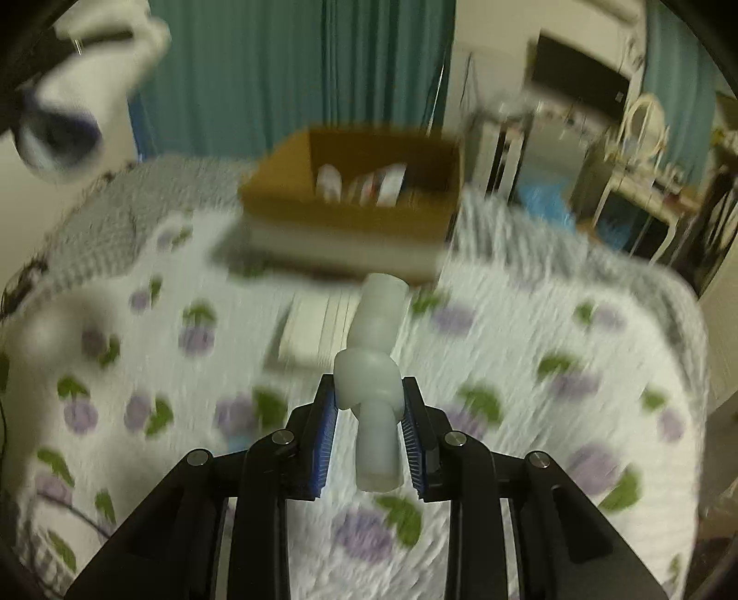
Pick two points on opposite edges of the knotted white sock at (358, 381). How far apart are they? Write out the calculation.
Physical span: about 2.7 cm
Edge pixels: (334, 381), (402, 383)
Apparent span = sqrt((402 - 334)^2 + (383 - 381)^2) = 68 px
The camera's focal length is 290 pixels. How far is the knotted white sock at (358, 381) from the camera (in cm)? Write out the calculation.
Distance = focal length * physical span / apparent span = 290 * 2.7 / 68 = 11.5 cm
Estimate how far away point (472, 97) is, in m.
1.42
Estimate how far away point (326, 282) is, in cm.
31.8
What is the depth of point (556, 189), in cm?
133.9
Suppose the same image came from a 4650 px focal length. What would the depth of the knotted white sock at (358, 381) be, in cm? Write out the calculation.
Distance = focal length * physical span / apparent span = 4650 * 2.7 / 68 = 184.6 cm
